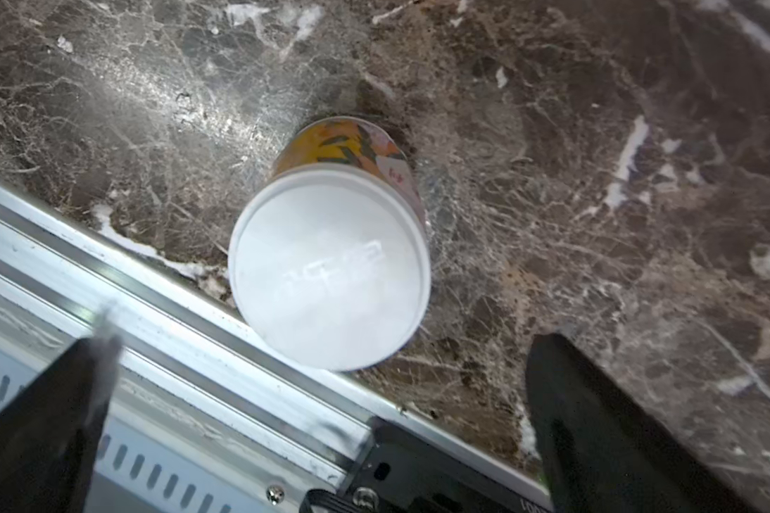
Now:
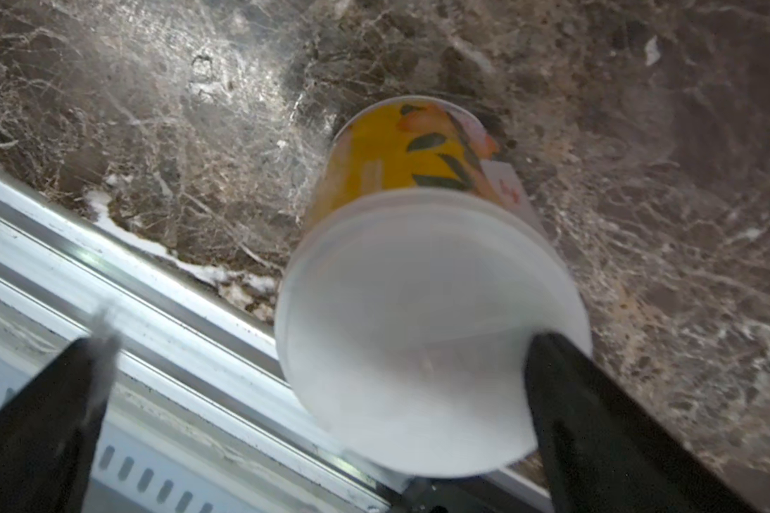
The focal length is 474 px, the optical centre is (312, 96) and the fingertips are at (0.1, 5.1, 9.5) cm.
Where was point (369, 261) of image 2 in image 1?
[288, 210]
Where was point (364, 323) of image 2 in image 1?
[287, 253]
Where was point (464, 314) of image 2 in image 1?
[352, 242]
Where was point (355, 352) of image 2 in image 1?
[283, 275]
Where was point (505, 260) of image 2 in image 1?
[376, 207]
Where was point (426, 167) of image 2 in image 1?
[327, 153]
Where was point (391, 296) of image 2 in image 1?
[303, 234]
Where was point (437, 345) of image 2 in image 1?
[336, 265]
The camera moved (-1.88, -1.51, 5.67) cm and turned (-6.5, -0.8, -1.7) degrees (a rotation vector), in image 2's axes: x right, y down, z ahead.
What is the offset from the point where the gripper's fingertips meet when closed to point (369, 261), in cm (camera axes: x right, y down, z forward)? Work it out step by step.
Match in image 1: (288, 210)
Lens distortion: small
Without the rotation = (288, 210) rotated by (6.5, 0.8, 1.7) degrees = (293, 154)
Parallax in y = 154 − 261 = -107 px
Pixels from centre = 154 − 96 = 58 px
Depth = (focal length × move down − pixels from centre × move ahead) ÷ parallax = (474 × (-1.51) − 58 × 5.67) ÷ (-107) = (-715.74 − 328.86) ÷ (-107) = -1044.6 ÷ (-107) = 9.8 cm
Right of the camera ≈ 1.2 cm
Down from the camera ≈ 3.1 cm
From the fingertips = (right, down, depth) − fingertips = (1.2, 3.1, 9.8) − (0.1, 5.1, 9.5) = (1.1, -2.0, 0.3) cm
Is that point where the fingertips would close? maybe
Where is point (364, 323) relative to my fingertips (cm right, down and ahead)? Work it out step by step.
Match in image 1: (287, 253)
Lens distortion: small
Without the rotation = (287, 253) rotated by (6.5, 0.8, 1.7) degrees = (291, 194)
Parallax in y = 194 − 323 = -129 px
Pixels from centre = 194 − 96 = 98 px
Depth = (focal length × move down − pixels from centre × move ahead) ÷ parallax = (474 × (-1.51) − 98 × 5.67) ÷ (-129) = (-715.74 − 555.66) ÷ (-129) = -1271.4 ÷ (-129) = 9.9 cm
Right of the camera ≈ 1.1 cm
Down from the camera ≈ 4.4 cm
From the fingertips = (right, down, depth) − fingertips = (1.1, 4.4, 9.9) − (0.1, 5.1, 9.5) = (1.0, -0.7, 0.4) cm
Is that point where the fingertips would close? maybe
